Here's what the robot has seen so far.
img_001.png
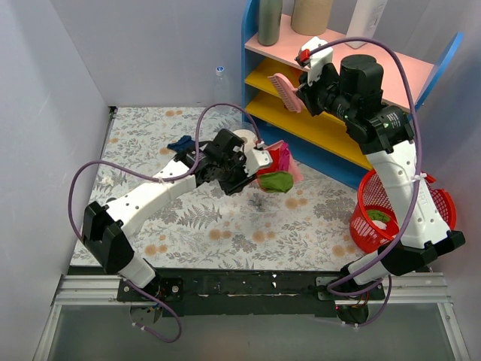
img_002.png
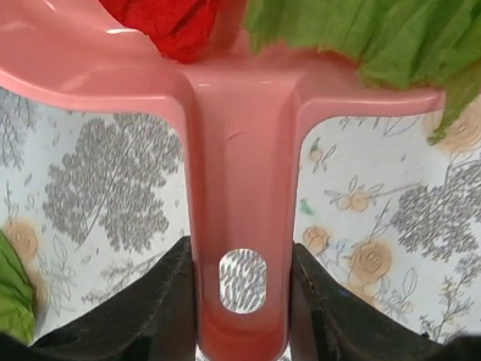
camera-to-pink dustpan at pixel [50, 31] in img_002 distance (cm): 12.4
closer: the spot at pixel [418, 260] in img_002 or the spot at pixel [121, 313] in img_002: spot at pixel [121, 313] in img_002
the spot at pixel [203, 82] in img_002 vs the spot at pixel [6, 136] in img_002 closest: spot at pixel [203, 82] in img_002
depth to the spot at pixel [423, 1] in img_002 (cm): 9.3
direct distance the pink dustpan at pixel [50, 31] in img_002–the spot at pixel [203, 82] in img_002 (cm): 4.4
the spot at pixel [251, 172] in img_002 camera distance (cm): 12.3
